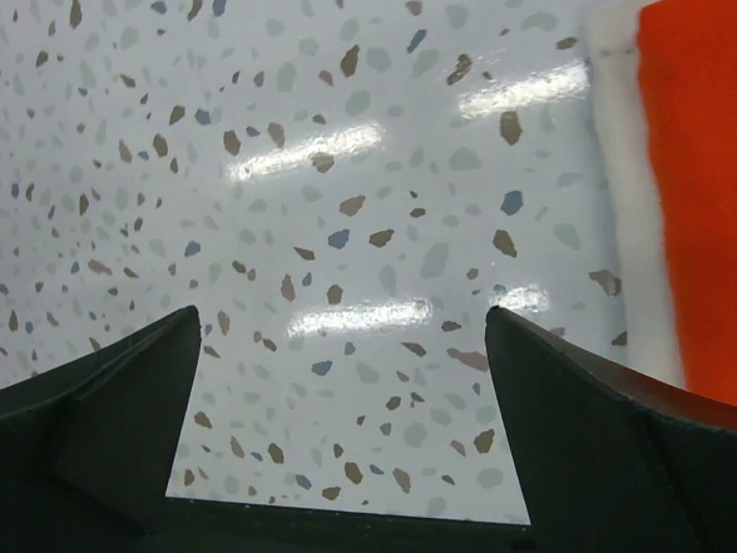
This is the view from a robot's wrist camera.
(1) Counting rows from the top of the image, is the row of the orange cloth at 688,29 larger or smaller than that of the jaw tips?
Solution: smaller
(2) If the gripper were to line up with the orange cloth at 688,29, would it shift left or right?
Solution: right
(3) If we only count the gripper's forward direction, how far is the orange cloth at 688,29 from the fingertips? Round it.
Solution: about 11 cm
